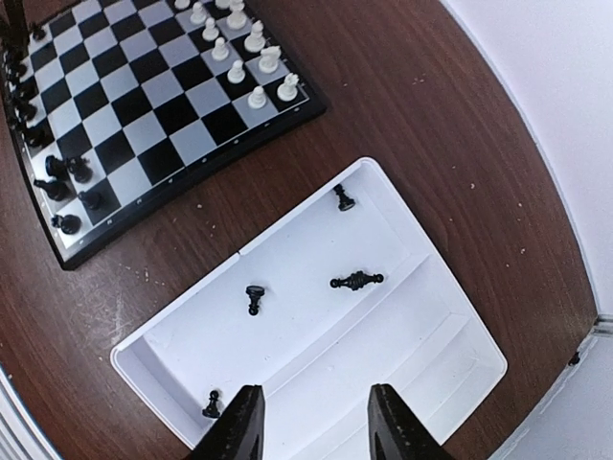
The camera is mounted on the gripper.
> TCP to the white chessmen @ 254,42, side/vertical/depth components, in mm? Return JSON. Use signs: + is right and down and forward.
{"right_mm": -57, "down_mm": -139, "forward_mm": 257}
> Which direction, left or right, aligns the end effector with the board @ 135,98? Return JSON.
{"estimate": "left"}
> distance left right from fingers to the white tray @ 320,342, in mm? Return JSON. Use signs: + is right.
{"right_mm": 6}
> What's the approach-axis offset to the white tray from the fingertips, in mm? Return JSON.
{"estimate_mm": 148}
